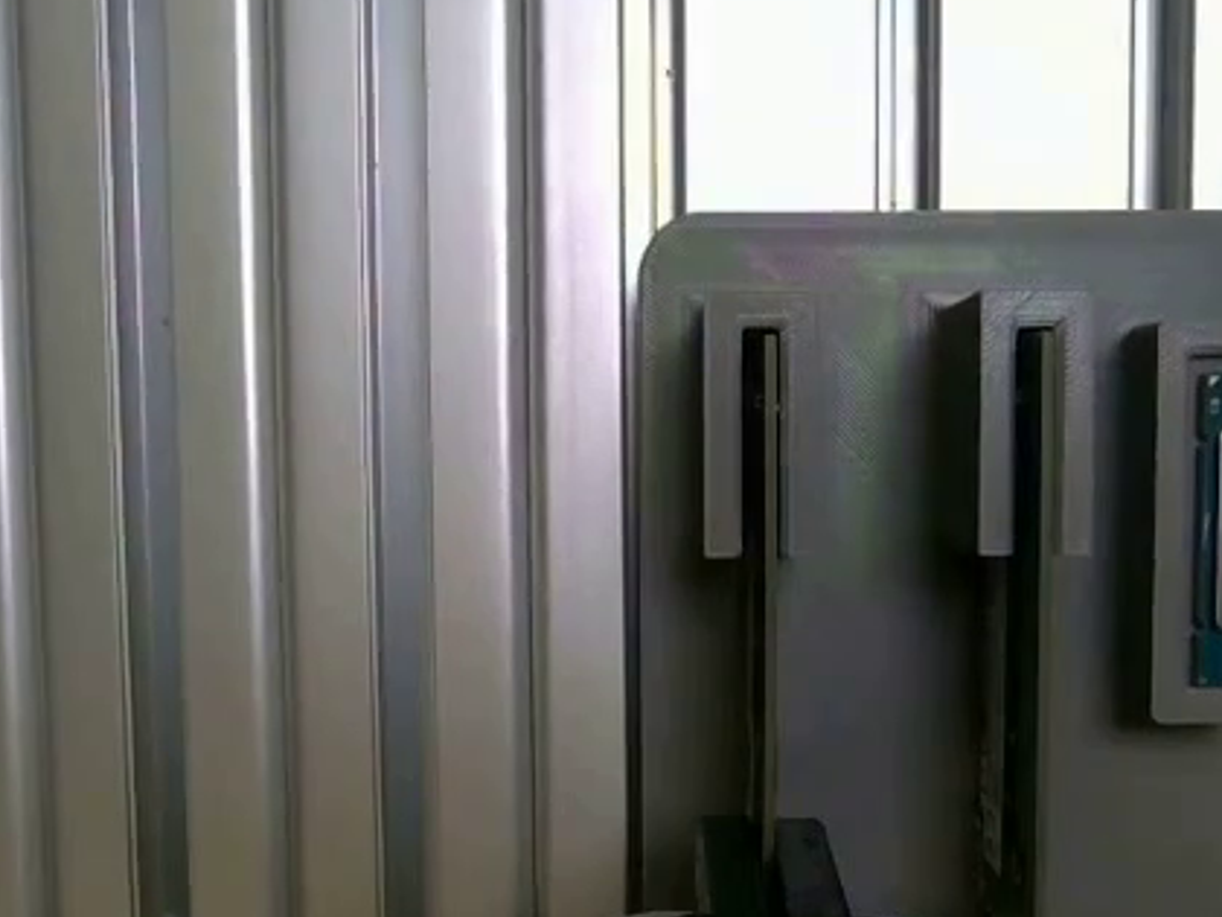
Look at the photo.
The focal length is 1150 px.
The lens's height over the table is 181 mm.
